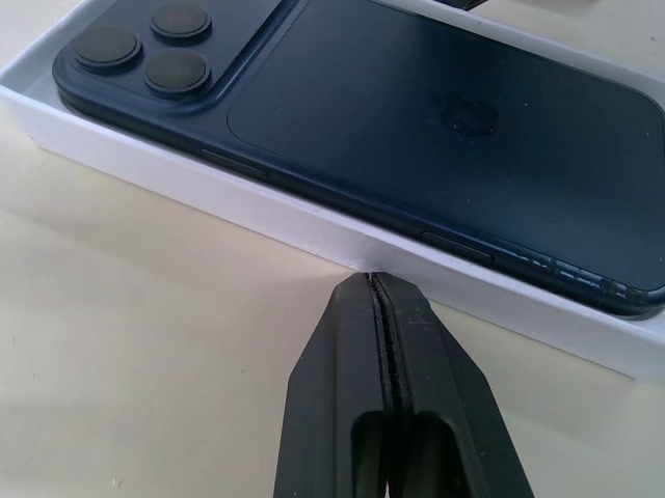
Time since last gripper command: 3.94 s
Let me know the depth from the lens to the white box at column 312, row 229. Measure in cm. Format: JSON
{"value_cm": 9.4}
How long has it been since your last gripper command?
3.94 s
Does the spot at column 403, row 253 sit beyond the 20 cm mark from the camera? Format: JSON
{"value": false}
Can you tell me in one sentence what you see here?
I see my black gripper jaws close to a shallow white box on a pale surface, with a dark blue phone lying inside the box.
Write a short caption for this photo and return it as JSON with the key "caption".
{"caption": "A dark blue phone in a shallow white box, with black gripper jaws in front of it"}
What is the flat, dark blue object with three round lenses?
A phone
